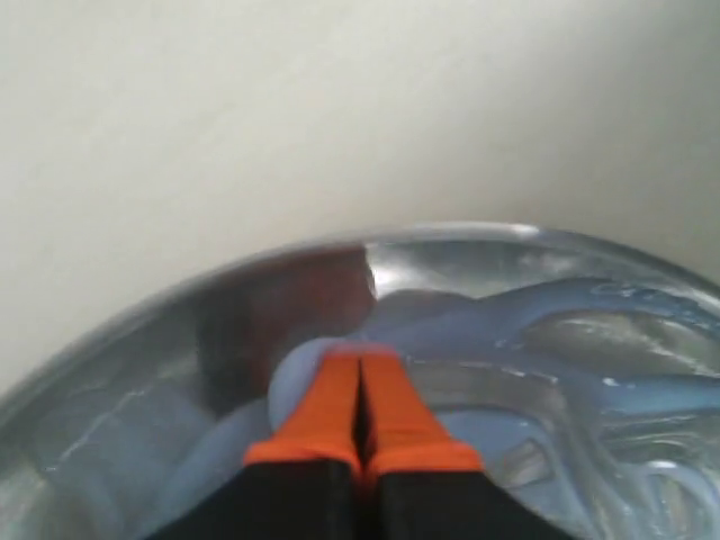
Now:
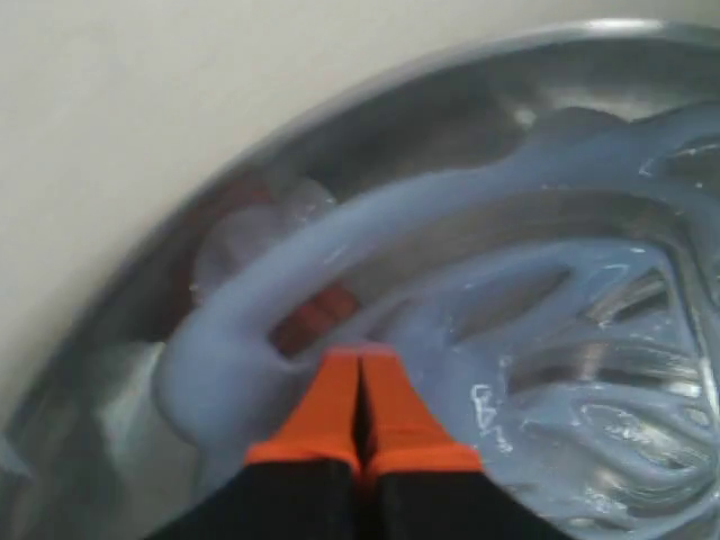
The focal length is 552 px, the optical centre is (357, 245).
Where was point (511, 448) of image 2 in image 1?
out of view
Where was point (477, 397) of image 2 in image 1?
out of view
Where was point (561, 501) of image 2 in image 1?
out of view
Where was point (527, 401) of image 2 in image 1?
out of view
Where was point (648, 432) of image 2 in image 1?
out of view
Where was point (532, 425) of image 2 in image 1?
out of view
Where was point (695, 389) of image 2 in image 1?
out of view
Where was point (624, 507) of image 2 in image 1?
out of view
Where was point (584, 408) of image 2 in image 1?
out of view
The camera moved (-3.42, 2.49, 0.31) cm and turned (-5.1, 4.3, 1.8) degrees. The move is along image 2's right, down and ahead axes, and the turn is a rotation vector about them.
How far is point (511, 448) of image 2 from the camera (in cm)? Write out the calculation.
In image 1: out of view, so can't triangulate
Estimated depth ≈ 13.2 cm
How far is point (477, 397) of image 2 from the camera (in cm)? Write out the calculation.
In image 1: out of view, so can't triangulate
Estimated depth ≈ 12.9 cm
